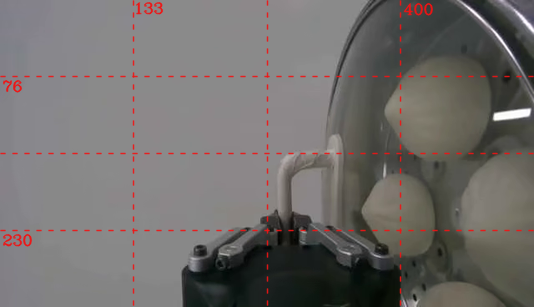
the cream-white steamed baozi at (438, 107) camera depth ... 193 millimeters
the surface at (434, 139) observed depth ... 206 millimeters
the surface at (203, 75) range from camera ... 531 millimeters
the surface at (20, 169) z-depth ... 481 millimeters
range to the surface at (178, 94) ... 524 millimeters
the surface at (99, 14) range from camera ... 516 millimeters
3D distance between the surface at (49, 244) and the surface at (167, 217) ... 206 millimeters
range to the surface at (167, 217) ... 510 millimeters
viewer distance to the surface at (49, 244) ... 483 millimeters
